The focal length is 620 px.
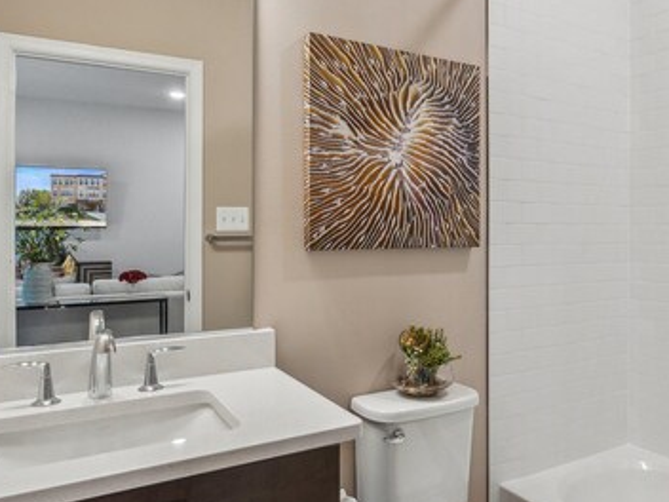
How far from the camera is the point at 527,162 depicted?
221 cm

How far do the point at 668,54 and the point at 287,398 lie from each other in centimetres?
198

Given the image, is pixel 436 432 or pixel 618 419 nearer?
pixel 436 432

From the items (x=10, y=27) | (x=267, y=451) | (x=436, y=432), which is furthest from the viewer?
(x=436, y=432)

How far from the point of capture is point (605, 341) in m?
2.41

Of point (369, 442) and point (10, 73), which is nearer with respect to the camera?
point (10, 73)

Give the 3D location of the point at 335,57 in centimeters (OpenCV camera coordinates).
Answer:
(1, -57, 183)

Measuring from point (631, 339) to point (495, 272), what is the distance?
791mm

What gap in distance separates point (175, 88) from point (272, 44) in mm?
301

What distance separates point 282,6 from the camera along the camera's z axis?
1.80 metres

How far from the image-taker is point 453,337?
210 cm

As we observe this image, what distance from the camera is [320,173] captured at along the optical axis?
1.83m

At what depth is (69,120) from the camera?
160cm

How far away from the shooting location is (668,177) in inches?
90.0

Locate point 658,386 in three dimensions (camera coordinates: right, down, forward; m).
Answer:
(1.31, 0.55, 2.35)

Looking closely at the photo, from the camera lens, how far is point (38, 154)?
5.19 ft

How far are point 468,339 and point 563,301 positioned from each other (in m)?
0.46

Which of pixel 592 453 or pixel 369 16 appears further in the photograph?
pixel 592 453

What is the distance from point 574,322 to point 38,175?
1859 mm

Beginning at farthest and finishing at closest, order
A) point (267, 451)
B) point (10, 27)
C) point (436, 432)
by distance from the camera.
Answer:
1. point (436, 432)
2. point (10, 27)
3. point (267, 451)

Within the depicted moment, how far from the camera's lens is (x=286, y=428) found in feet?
4.15

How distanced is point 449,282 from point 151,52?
114cm

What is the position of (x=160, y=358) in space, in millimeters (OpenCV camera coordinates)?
(-430, 271, 1665)
